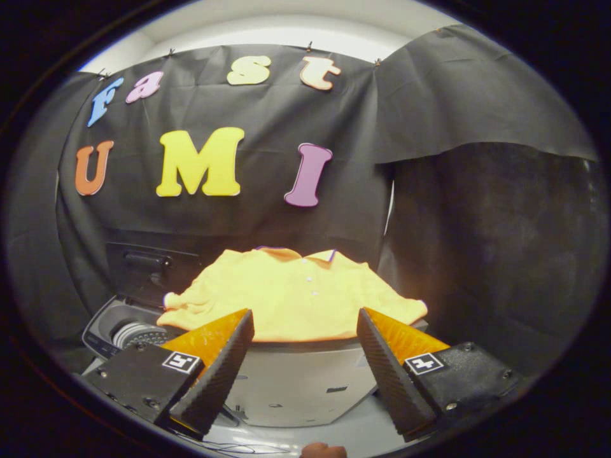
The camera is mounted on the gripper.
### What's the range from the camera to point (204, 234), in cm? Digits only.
76.9

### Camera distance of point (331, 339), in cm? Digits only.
20.8

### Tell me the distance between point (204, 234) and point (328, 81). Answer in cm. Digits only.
96.5

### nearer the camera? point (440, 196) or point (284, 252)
point (284, 252)

